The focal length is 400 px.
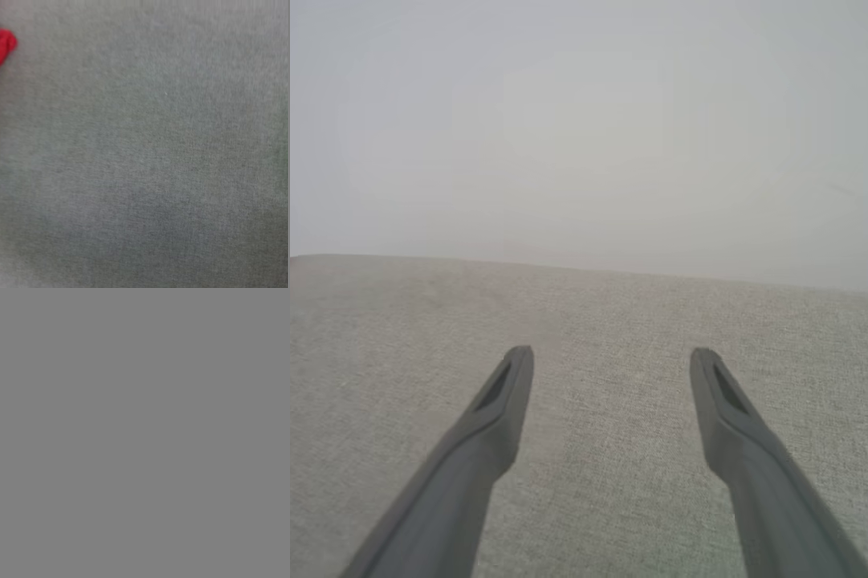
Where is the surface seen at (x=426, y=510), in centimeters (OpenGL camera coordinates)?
(-2.5, -3.6, -6.6)

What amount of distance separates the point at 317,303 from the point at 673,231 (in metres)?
0.37

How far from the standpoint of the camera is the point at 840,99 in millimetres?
337

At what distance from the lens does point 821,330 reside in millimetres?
234

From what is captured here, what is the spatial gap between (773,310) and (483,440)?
235 mm

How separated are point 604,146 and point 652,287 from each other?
20.9 centimetres

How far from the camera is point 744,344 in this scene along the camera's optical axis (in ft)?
0.76

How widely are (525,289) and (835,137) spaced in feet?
1.04

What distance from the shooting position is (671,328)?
256 mm

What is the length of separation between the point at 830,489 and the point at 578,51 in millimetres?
419

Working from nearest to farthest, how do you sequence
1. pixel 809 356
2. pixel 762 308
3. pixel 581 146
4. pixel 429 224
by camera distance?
pixel 809 356 → pixel 762 308 → pixel 581 146 → pixel 429 224

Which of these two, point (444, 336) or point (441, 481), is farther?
point (444, 336)

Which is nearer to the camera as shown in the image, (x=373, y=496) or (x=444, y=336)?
(x=373, y=496)

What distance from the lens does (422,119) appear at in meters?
0.52

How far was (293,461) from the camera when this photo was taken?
21.7 cm

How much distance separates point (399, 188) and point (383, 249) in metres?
0.14

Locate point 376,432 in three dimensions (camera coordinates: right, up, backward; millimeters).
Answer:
(-110, -78, -223)

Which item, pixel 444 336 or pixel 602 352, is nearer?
pixel 602 352

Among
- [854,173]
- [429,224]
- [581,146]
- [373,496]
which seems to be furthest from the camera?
[429,224]

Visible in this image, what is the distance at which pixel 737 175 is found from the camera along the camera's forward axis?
0.41m

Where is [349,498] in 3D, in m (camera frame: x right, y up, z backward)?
(-0.108, -0.098, -0.192)

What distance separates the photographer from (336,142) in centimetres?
60.4

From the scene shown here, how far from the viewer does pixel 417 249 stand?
66.6cm
